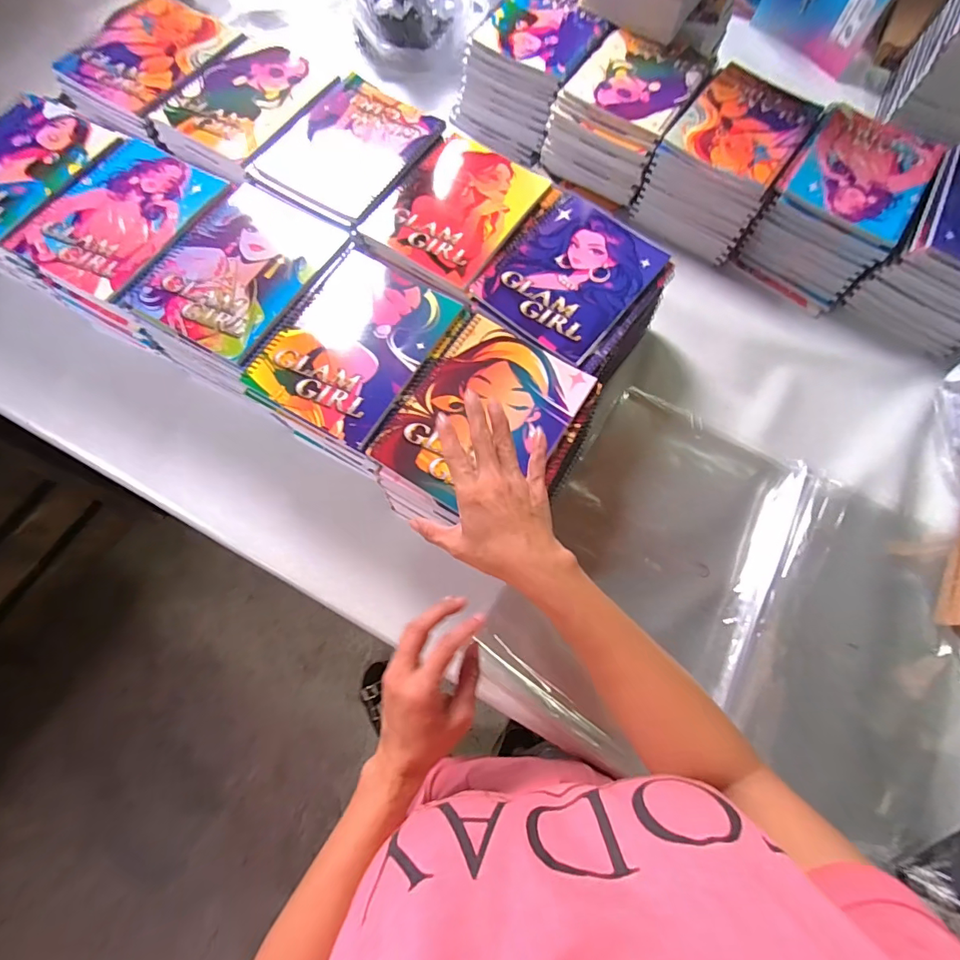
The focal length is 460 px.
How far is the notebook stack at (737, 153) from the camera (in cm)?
65.4
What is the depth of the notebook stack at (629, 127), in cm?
68.2
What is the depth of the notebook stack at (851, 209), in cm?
63.3
